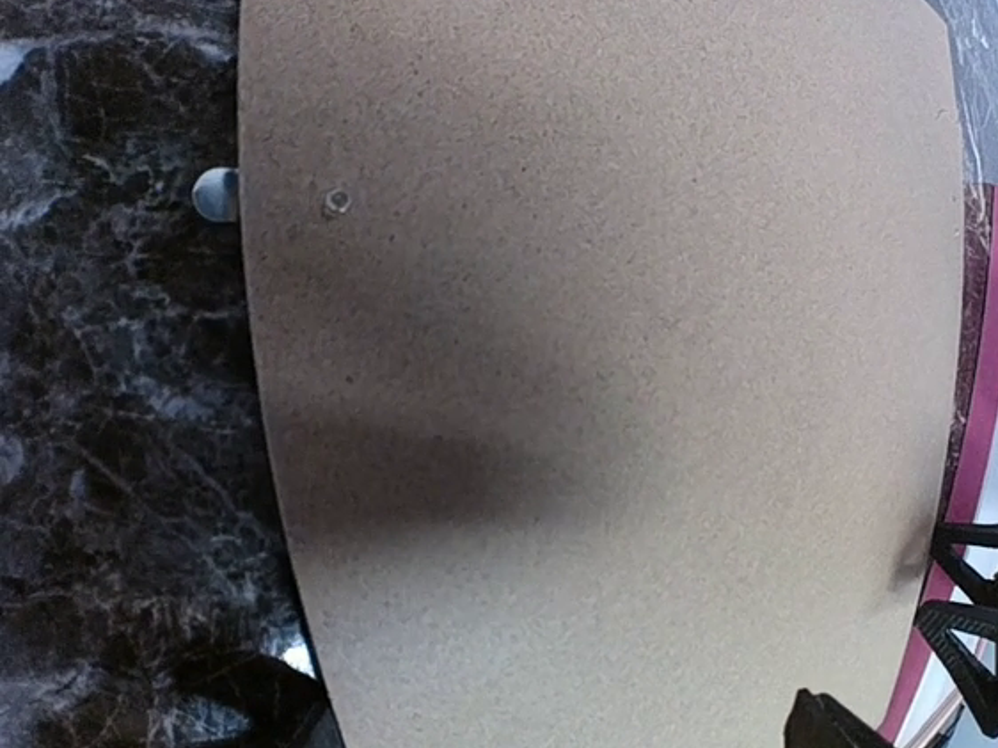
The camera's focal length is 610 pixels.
What's the image-vertical offset of the brown backing board at (606, 368) from the gripper's line in the wrist camera? No need to be exact. up by 48mm
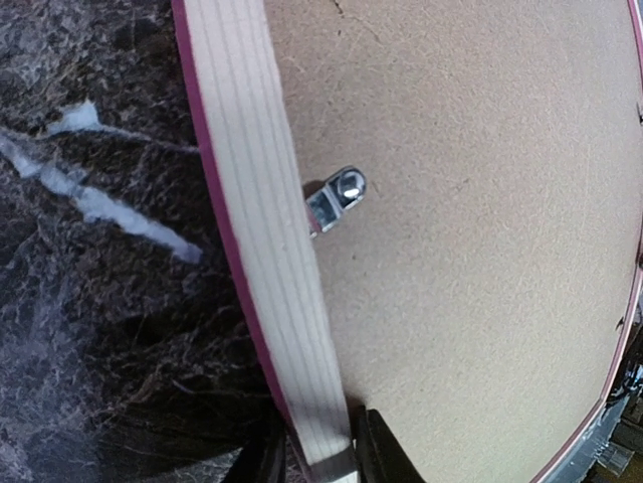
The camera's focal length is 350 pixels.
What's the image-vertical offset of the small metal clip at (343, 190) from the gripper's line in the wrist camera? No need to be exact. up by 66mm
